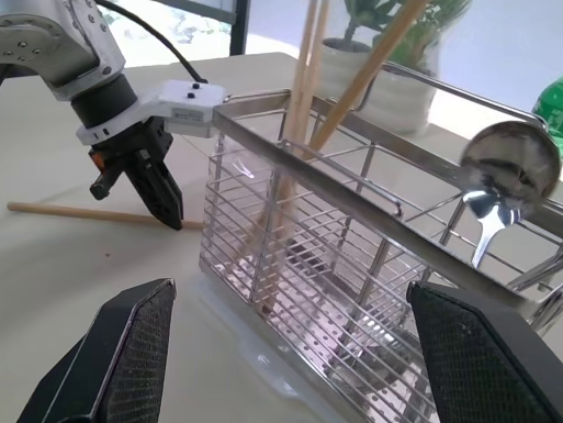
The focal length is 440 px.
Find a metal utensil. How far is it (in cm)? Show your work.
Location: (511, 143)
Edges: (463, 154), (525, 214)
Apparent size = sqrt((525 - 463)**2 + (214 - 154)**2) = 86 px
Real size ~ 4.3 cm
Distance from the camera = focal length * real size / apparent size = 440 * 4.3 / 86 = 22.0 cm
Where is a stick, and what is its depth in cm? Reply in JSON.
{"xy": [14, 206], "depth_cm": 39.6}
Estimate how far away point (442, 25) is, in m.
0.66
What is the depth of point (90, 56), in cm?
29.7
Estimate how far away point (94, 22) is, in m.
0.29
